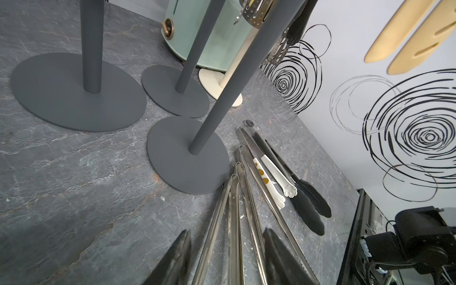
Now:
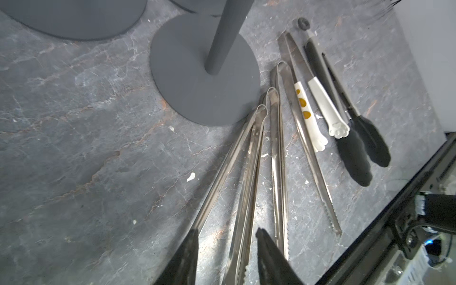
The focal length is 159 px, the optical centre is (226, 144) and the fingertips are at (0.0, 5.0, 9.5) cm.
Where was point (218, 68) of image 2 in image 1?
[199, 150]
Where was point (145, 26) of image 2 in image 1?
[143, 123]
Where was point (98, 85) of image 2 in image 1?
[100, 165]
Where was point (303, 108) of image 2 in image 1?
[263, 176]
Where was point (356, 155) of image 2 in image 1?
[308, 209]
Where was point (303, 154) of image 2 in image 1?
[271, 213]
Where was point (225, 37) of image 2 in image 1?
[206, 130]
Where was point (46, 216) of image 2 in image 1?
out of view
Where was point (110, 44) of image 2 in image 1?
[114, 134]
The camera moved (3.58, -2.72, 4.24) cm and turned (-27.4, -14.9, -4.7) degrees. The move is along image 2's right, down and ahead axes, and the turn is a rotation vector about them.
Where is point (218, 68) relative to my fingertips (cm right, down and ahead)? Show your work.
Match in image 1: (199, 150)
Lens distortion: small
With the camera's turn undone = (199, 150) rotated by (27.4, 14.9, 4.7) degrees = (244, 68)
Shift in x = 244 - 218 = 26 px
Pixels from centre = 244 - 226 = 18 px
Depth = (focal length · move right - pixels from centre · move ahead) / shift = (159 · 3.58 - 18 · 4.24) / 26 = (569.22 - 76.32) / 26 = 492.9 / 26 = 19.0 cm
Right of the camera ≈ -1.0 cm
Down from the camera ≈ -8.5 cm
From the fingertips = (right, down, depth) - fingertips = (-1.0, -8.5, 19.0) - (0.0, 5.0, 9.5) = (-1.0, -13.5, 9.5) cm
Would closing now pinch that exact spot? no
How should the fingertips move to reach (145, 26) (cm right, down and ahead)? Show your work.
Match in image 1: (143, 123)
Lens distortion: small
With the camera's turn undone = (143, 123) rotated by (27.4, 14.9, 4.7) degrees = (185, 34)
Shift in x = 185 - 145 = 40 px
Pixels from centre = 185 - 226 = -41 px
Depth = (focal length · move right - pixels from centre · move ahead) / shift = (159 · 3.58 - (-41) · 4.24) / 40 = (569.22 - (-173.84)) / 40 = 743.06 / 40 = 18.6 cm
Right of the camera ≈ -9.5 cm
Down from the camera ≈ -12.8 cm
From the fingertips = (right, down, depth) - fingertips = (-9.5, -12.8, 18.6) - (0.0, 5.0, 9.5) = (-9.5, -17.8, 9.1) cm
Would closing now pinch that exact spot? no
